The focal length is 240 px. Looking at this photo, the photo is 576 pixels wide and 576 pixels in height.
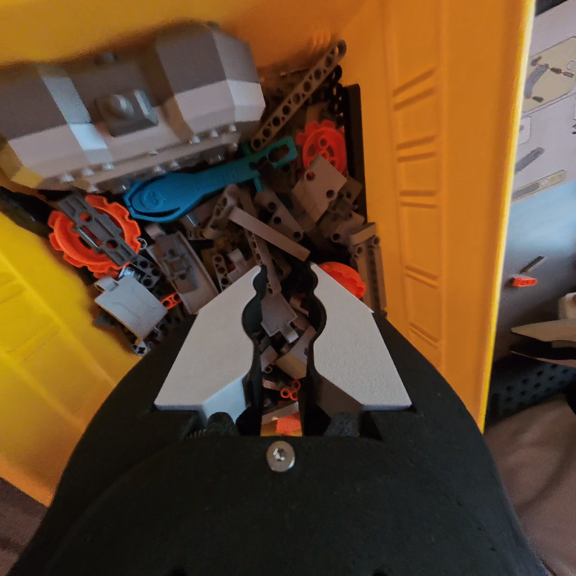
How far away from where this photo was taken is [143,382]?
2.73 inches

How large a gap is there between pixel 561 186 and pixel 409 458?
1.043ft

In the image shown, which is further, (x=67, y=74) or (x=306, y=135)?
(x=306, y=135)

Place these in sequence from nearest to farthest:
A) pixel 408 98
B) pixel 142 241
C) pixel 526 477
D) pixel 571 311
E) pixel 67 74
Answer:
pixel 67 74
pixel 408 98
pixel 142 241
pixel 571 311
pixel 526 477

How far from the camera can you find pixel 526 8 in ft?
0.23

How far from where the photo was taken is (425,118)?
4.21 inches

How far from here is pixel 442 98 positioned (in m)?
0.10

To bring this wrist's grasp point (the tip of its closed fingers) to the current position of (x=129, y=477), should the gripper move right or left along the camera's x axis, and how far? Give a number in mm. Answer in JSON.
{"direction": "left", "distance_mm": 31}

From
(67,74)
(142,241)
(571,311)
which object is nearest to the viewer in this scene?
(67,74)

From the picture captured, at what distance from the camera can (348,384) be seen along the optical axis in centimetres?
6.8

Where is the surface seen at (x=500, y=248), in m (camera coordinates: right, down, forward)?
(0.090, -0.017, 0.102)

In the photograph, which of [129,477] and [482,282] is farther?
[482,282]

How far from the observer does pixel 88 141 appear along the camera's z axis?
0.09 meters

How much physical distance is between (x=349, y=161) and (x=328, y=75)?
0.159 ft

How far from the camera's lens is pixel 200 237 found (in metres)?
0.16

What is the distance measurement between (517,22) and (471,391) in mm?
168

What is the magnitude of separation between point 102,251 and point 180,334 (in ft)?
0.26

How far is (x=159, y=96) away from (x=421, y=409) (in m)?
0.13

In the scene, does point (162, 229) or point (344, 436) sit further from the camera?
point (162, 229)

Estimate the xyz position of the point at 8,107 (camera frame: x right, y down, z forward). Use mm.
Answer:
(-90, -58, 78)

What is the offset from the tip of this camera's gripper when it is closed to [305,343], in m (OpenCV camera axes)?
(0.014, 0.055, 0.025)

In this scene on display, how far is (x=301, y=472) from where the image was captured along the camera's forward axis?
0.05 meters

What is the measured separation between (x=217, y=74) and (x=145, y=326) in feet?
0.43

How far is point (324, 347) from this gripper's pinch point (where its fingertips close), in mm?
81

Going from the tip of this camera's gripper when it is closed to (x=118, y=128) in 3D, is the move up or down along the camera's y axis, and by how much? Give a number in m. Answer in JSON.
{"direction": "up", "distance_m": 0.043}

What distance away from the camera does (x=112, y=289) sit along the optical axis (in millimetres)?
138

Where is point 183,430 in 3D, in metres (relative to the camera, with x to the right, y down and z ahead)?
(-0.025, 0.035, 0.058)
